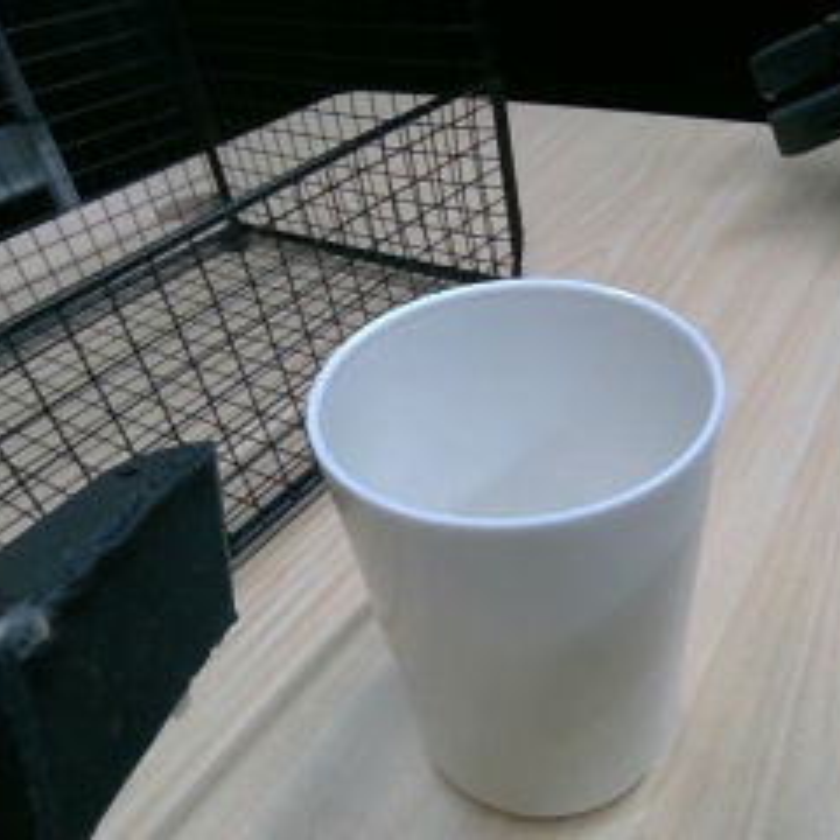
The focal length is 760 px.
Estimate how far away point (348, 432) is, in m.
0.147
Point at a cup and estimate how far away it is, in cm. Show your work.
Position in the image: (516, 404)
Edge pixels: (471, 288), (650, 766)
Span in pixels = √((650 − 471)² + (766 − 288)²) = 510 px
Physical span ≈ 11.4 cm
Depth = focal length × physical span ÷ span in pixels = 760 × 11.4 ÷ 510 = 17.0 cm
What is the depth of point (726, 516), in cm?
24.3
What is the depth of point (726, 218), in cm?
41.5
